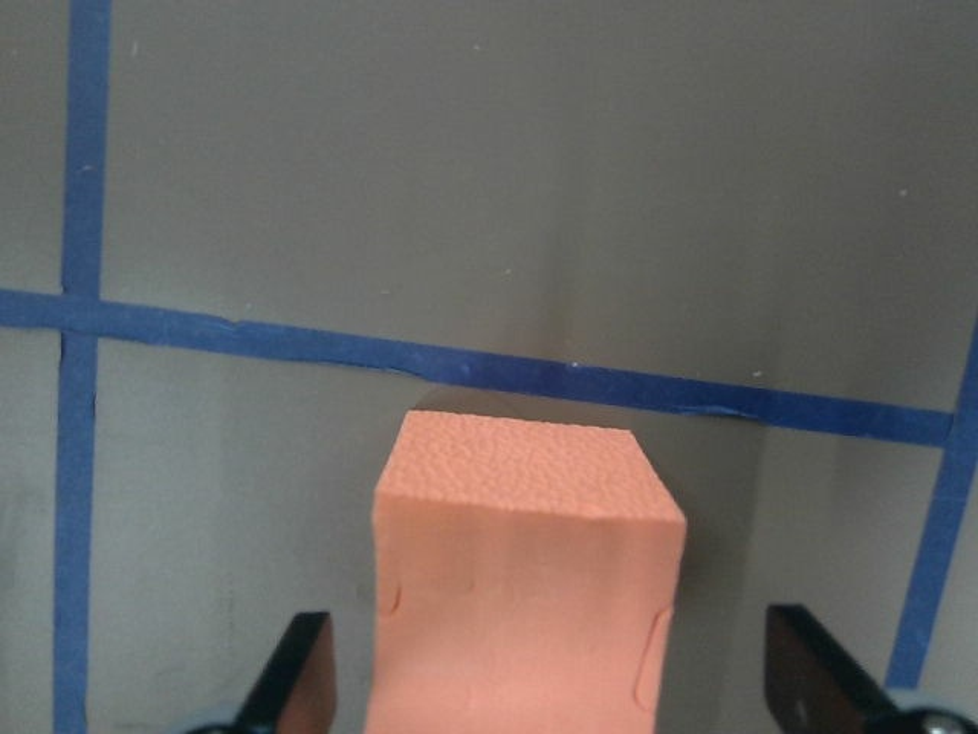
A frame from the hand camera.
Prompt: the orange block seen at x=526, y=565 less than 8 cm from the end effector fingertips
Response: yes

